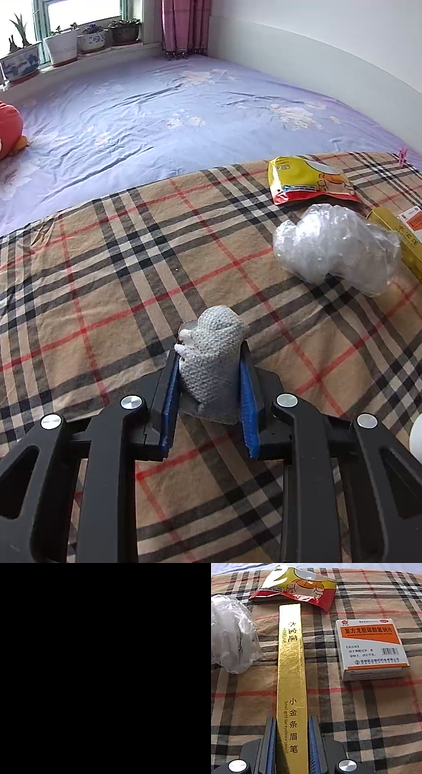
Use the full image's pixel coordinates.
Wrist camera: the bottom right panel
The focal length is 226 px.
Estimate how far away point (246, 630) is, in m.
0.153
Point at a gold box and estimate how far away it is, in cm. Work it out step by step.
Location: (292, 681)
Edge pixels: (276, 714), (307, 714)
Size in the image = 307 - 276 = 31 px
Real size ~ 1.7 cm
Distance = focal length * real size / size in the image = 226 * 1.7 / 31 = 12.4 cm
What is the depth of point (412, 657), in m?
0.170
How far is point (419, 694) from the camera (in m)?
0.149
